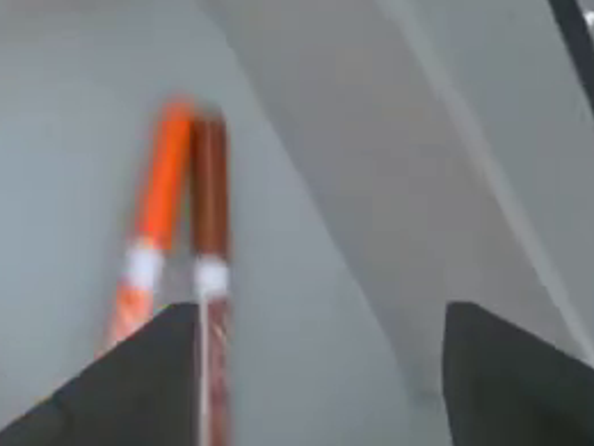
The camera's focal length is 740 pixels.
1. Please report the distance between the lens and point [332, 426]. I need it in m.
It's about 0.235 m away.
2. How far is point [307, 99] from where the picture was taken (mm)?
Estimated at 227 mm.
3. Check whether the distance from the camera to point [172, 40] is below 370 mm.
yes
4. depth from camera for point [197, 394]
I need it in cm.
Roughly 9.5 cm.
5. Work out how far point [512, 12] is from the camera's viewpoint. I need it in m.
It's 1.411 m away.
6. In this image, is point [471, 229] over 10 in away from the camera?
no
